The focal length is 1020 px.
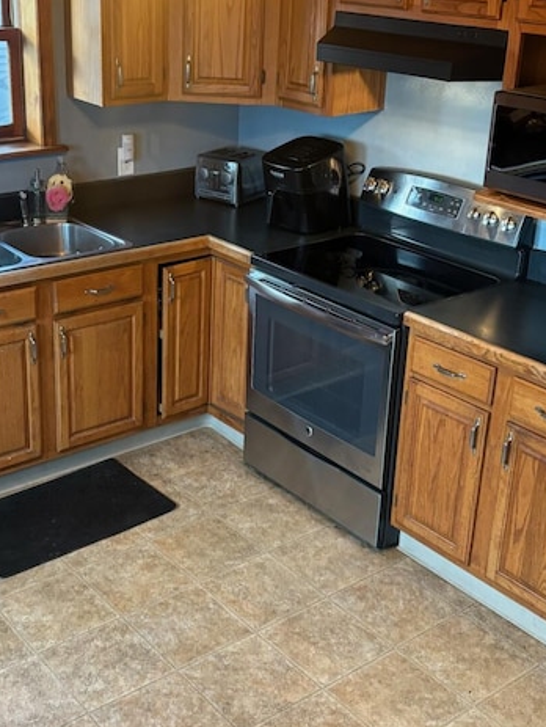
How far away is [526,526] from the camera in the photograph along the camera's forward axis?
9.89 feet

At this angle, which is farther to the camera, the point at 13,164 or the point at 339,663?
the point at 13,164

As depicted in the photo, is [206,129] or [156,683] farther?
[206,129]

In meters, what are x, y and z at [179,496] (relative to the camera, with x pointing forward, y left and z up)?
(3.77, 0.35, -0.49)

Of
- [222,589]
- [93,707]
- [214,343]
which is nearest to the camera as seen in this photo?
[93,707]

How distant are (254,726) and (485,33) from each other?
210cm

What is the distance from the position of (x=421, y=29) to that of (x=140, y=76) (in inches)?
42.4

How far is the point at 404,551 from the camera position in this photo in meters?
3.52

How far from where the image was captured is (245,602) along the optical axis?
10.6 ft

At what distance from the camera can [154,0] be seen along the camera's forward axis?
146 inches

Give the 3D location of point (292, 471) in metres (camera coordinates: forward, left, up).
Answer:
(3.74, -0.07, -0.39)

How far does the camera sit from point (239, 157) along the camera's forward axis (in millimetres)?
4171

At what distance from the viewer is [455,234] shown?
12.0 ft

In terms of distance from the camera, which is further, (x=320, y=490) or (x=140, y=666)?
(x=320, y=490)

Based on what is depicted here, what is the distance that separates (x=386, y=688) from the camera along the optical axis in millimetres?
2927

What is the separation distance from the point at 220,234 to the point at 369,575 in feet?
4.46

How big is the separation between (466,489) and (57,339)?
1.48 metres

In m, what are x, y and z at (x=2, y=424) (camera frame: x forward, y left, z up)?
(3.55, 0.95, -0.22)

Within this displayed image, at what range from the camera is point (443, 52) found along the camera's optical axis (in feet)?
10.4

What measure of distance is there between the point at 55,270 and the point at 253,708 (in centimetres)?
157

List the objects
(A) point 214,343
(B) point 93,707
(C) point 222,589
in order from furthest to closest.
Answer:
(A) point 214,343
(C) point 222,589
(B) point 93,707

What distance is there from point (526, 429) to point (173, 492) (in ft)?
4.65

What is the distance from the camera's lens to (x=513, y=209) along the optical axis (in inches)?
121
